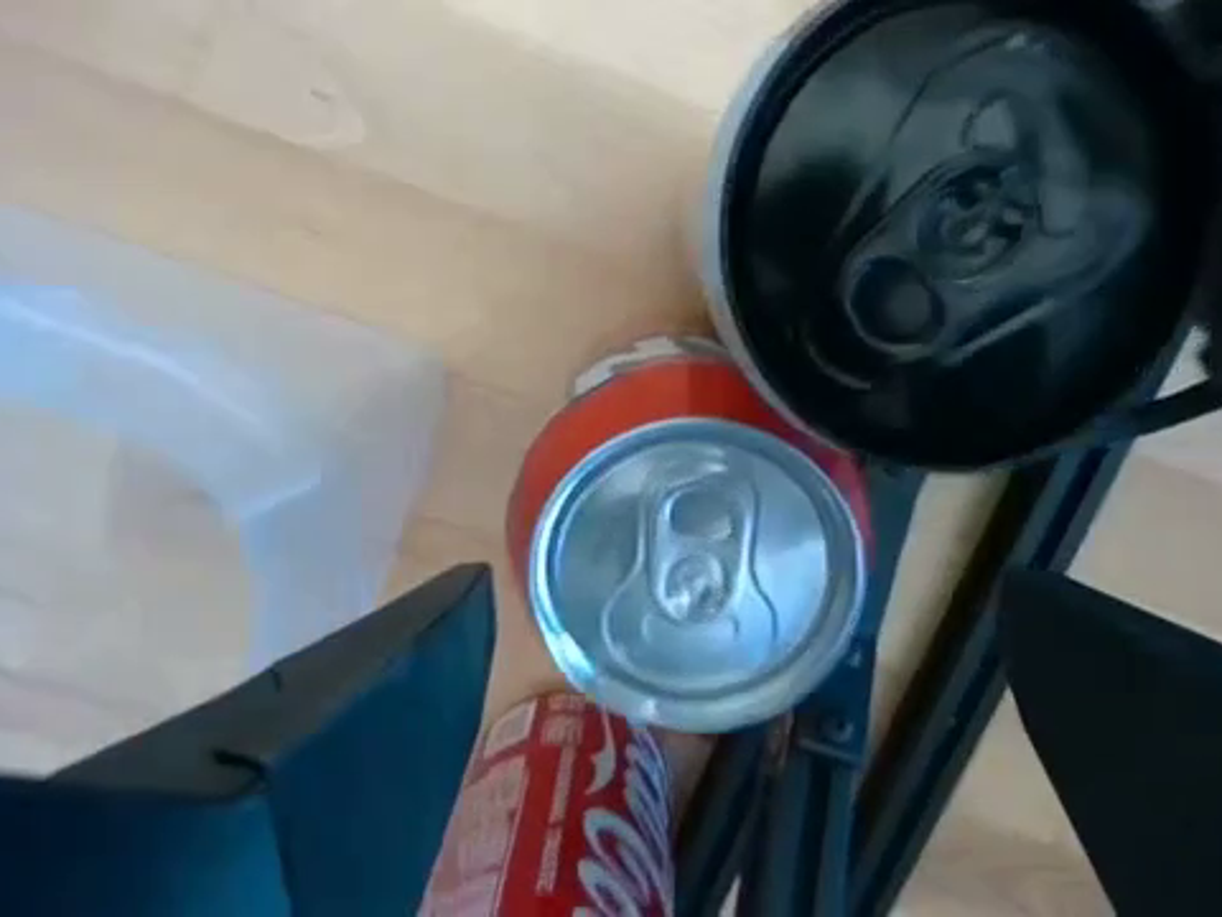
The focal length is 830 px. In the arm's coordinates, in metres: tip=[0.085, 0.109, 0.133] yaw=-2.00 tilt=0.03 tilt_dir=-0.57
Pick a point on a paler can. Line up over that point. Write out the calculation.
Paler can: pixel (691, 508)
Going straight down, the gripper lands at: (751, 523)
Gap right in the picture ~ -0.010 m
Gap up in the picture ~ 0.003 m
Picture right, in the arm's axes = (cos(yaw), sin(yaw)) = (cos(-2.00), sin(-2.00)) = (-0.416, -0.909)
Picture up, in the arm's axes = (-sin(yaw), cos(yaw)) = (0.909, -0.416)
Move = gap right * picture right + gap up * picture up = -0.010 * (-0.416, -0.909) + 0.003 * (0.909, -0.416) = (0.007, 0.008) m
Goal = tip + move = (0.085, 0.109) + (0.007, 0.008) = (0.092, 0.117) m
Length of the move = sqrt(0.007**2 + 0.008**2) = 0.011 m
Lined up before moving (within 0.02 m)? 0.011 < 0.02, so yes
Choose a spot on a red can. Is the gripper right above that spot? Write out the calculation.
Red can: pixel (553, 852)
Going straight down, the gripper lands at: (751, 523)
Gap right in the picture ~ -0.043 m
Gap up in the picture ~ -0.105 m
Picture right, in the arm's axes = (cos(yaw), sin(yaw)) = (cos(-2.00), sin(-2.00)) = (-0.416, -0.909)
Picture up, in the arm's axes = (-sin(yaw), cos(yaw)) = (0.909, -0.416)
Move = gap right * picture right + gap up * picture up = -0.043 * (-0.416, -0.909) + (-0.105) * (0.909, -0.416) = (-0.078, 0.083) m
Goal = tip + move = (0.085, 0.109) + (-0.078, 0.083) = (0.007, 0.192) m
Length of the move = sqrt((-0.078)**2 + 0.083**2) = 0.114 m
Lined up (within 0.02 m)? 0.114 >= 0.02, so no
